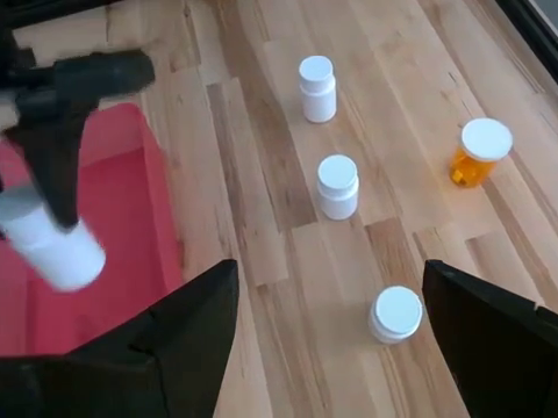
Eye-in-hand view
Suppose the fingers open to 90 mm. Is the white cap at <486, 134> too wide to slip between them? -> no
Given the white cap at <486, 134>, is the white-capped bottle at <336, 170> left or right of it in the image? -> left
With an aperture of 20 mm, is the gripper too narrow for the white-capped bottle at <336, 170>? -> yes
